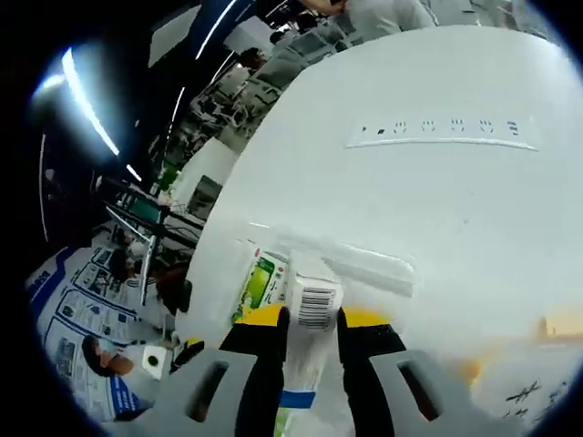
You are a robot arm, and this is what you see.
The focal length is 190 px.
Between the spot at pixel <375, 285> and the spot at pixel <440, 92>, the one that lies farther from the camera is the spot at pixel <440, 92>.
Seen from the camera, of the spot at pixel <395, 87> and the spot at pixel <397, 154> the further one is the spot at pixel <395, 87>.
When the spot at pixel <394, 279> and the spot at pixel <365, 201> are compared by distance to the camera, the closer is the spot at pixel <394, 279>.
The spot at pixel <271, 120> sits 60 cm from the camera.
